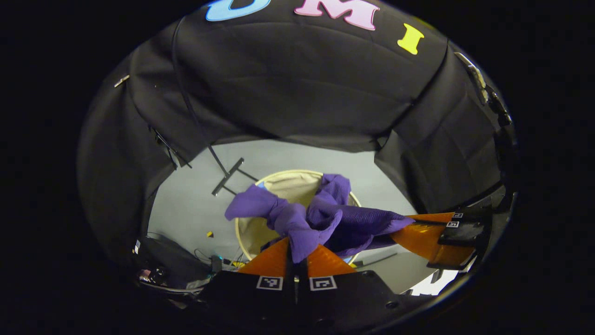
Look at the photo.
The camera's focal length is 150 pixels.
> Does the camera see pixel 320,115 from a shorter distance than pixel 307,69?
no
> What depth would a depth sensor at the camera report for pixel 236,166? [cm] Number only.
88.9
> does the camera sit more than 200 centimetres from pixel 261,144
no
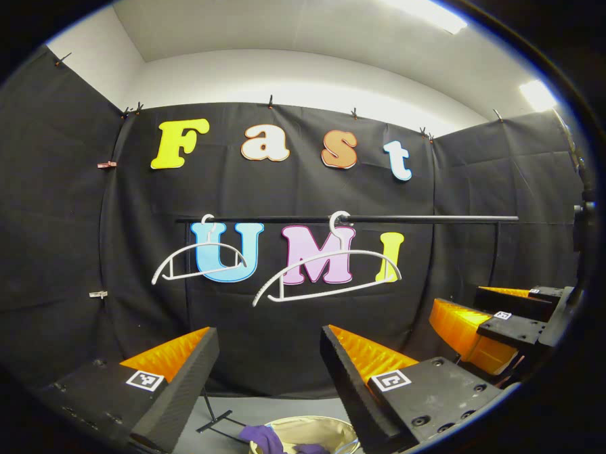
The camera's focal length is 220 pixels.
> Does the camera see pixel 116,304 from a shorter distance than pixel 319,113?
yes
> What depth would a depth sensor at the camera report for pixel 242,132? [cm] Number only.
97.6
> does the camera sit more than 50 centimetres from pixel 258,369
yes
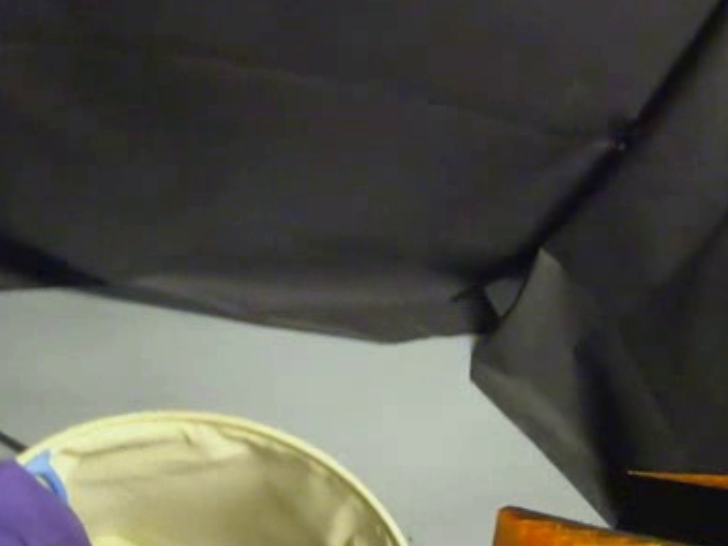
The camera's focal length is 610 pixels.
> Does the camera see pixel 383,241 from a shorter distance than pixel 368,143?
no
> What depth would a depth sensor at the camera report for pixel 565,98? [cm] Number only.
85.0
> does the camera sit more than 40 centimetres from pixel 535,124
yes
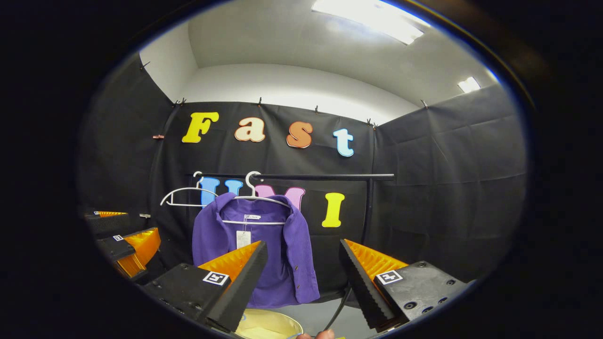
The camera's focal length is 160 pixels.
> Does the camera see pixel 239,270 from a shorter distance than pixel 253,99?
yes
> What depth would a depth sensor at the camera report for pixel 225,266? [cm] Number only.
8.4
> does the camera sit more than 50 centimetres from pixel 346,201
yes
